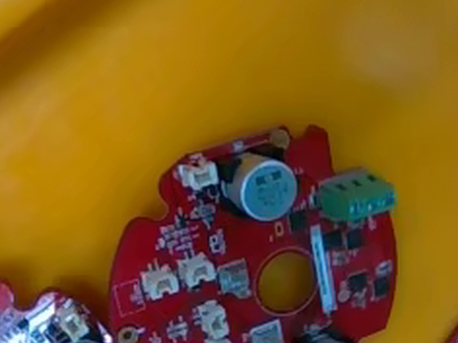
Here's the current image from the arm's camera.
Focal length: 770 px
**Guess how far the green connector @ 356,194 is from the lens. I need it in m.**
Roughly 0.210 meters from the viewpoint.

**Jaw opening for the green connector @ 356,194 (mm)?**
My estimate is 20 millimeters.

